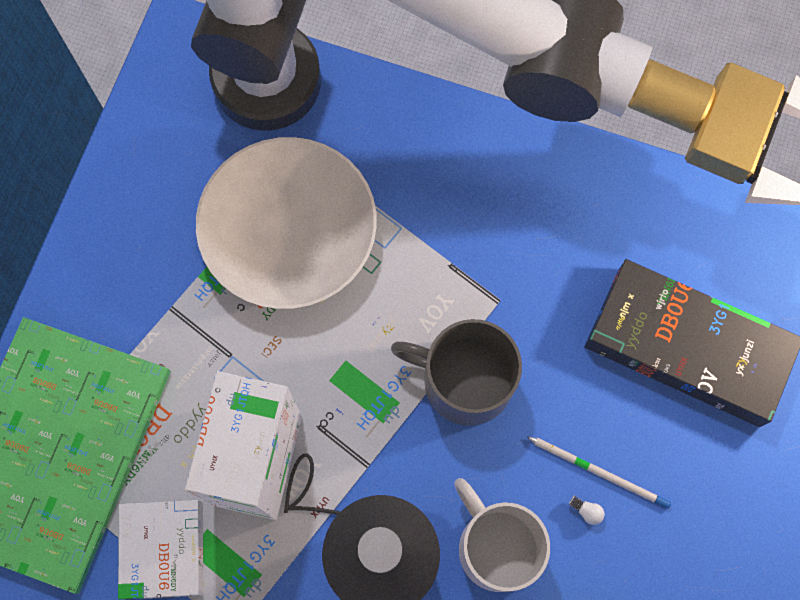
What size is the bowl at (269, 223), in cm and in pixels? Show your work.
Physical size ~ 17.6 cm
Opposite edges: (196, 229), (375, 216)
Size in the image = sqrt((375 - 196)**2 + (229 - 216)**2) = 179 px
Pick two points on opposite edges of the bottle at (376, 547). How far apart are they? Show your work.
Physical size ~ 8.6 cm
Opposite edges: (323, 547), (439, 547)
Size in the image = 439 - 323 = 116 px
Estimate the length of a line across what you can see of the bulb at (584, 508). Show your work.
Physical size ~ 3.5 cm
Opposite edges: (569, 501), (603, 518)
Size in the image = sqrt((603 - 569)**2 + (518 - 501)**2) = 38 px
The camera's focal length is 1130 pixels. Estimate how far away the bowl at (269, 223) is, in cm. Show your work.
Depth = focal length * physical size / size in the image = 1130 * 17.6 / 179 = 111.1 cm
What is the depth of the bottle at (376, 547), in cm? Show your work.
Depth = focal length * physical size / size in the image = 1130 * 8.6 / 116 = 83.8 cm
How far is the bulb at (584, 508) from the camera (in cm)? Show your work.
Depth = focal length * physical size / size in the image = 1130 * 3.5 / 38 = 104.1 cm
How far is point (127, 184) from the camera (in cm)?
116.5
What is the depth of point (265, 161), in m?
1.144
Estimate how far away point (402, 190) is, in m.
1.165
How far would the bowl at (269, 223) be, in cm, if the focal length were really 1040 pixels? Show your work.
Depth = focal length * physical size / size in the image = 1040 * 17.6 / 179 = 102.3 cm
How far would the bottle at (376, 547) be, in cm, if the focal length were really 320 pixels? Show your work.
Depth = focal length * physical size / size in the image = 320 * 8.6 / 116 = 23.7 cm
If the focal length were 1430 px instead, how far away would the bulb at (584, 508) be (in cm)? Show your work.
Depth = focal length * physical size / size in the image = 1430 * 3.5 / 38 = 131.7 cm
